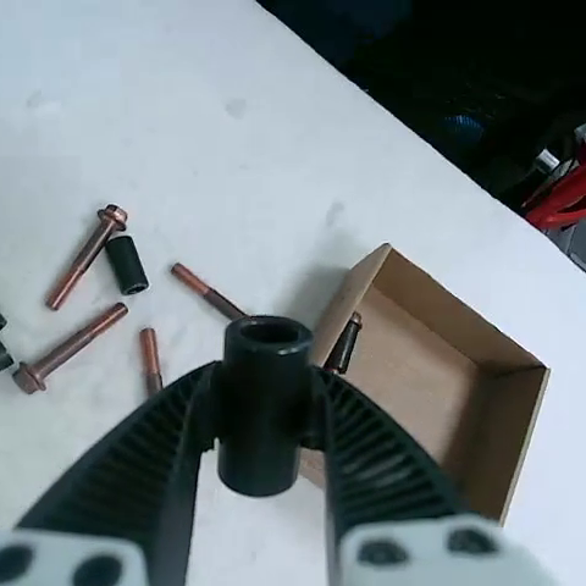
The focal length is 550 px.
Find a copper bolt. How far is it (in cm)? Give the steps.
Pixel: (111, 216)
Edge pixels: (59, 307), (118, 208)
Apparent size = √((118 - 59)² + (307 - 208)²) = 115 px
Physical size ≈ 7.0 cm
Distance from the camera = focal length × physical size / apparent size = 550 × 7.0 / 115 = 33.5 cm
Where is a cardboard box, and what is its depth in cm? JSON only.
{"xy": [462, 387], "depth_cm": 41.2}
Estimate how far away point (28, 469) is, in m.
0.299
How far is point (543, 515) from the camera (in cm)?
41.0
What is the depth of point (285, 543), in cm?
33.5
